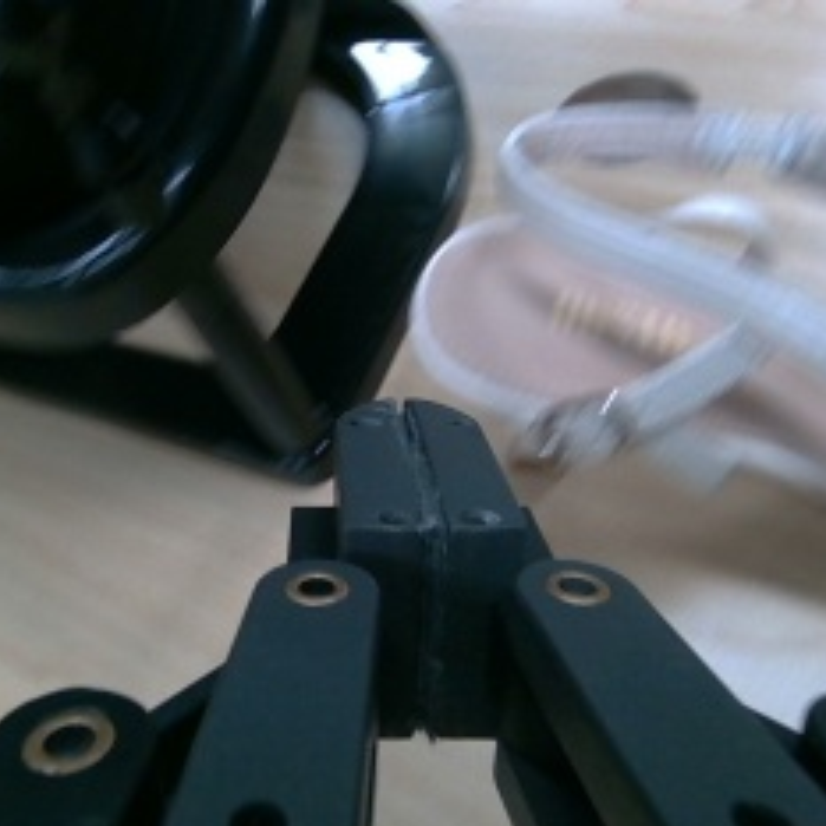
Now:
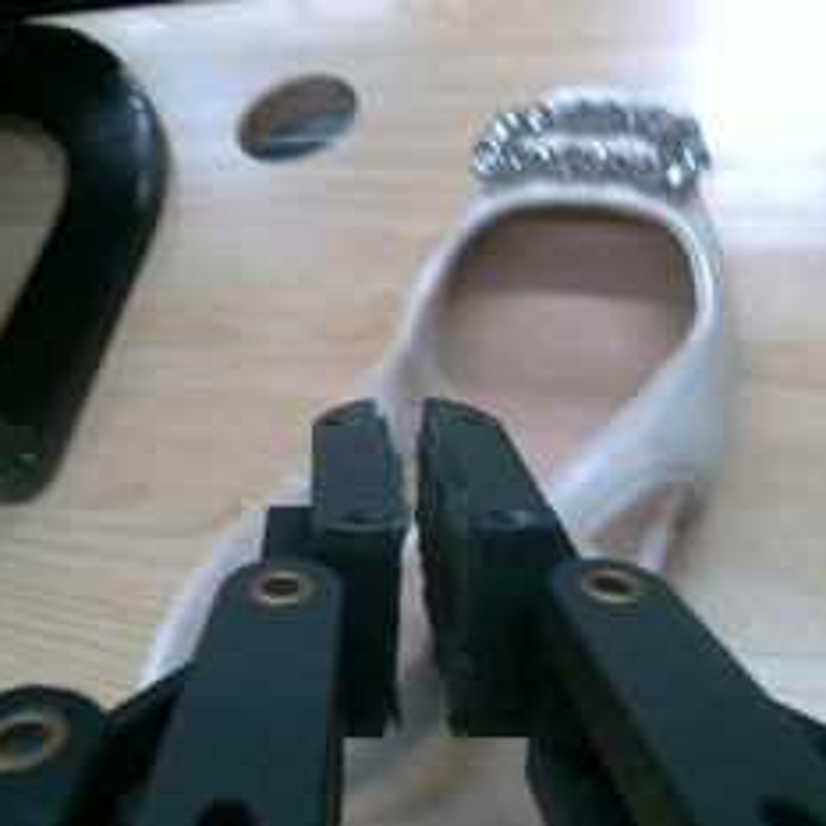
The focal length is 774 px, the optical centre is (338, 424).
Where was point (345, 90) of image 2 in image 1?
[677, 93]
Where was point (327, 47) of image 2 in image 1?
[659, 42]
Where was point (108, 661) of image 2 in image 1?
hidden
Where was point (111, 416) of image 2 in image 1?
hidden
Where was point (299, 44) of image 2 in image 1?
[627, 34]
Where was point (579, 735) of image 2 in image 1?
on the gripper
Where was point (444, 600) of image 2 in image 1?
on the gripper
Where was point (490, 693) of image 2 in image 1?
on the gripper
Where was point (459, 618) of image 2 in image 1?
on the gripper
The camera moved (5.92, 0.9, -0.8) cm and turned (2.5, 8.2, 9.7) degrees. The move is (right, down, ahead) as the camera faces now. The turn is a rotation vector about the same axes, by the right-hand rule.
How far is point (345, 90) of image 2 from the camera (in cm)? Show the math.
In image 1: (677, 93)
Lens distortion: small
With the camera's turn undone = (677, 93) rotated by (-2.5, -8.2, -9.7) degrees = (495, 106)
Disparity in x = 495 - 345 = 150 px
Pixels from centre = 495 - 338 = 157 px
Depth = (focal length * move right - pixels from centre * move ahead) / disparity = (774 * 5.92 - 157 * (-0.8)) / 150 = (4582.08 - (-125.6)) / 150 = 4707.68 / 150 = 31.4 cm
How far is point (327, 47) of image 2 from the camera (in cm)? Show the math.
In image 1: (659, 42)
Lens distortion: small
With the camera's turn undone = (659, 42) rotated by (-2.5, -8.2, -9.7) degrees = (470, 61)
Disparity in x = 470 - 327 = 143 px
Pixels from centre = 470 - 338 = 132 px
Depth = (focal length * move right - pixels from centre * move ahead) / disparity = (774 * 5.92 - 132 * (-0.8)) / 143 = (4582.08 - (-105.6)) / 143 = 4687.68 / 143 = 32.8 cm
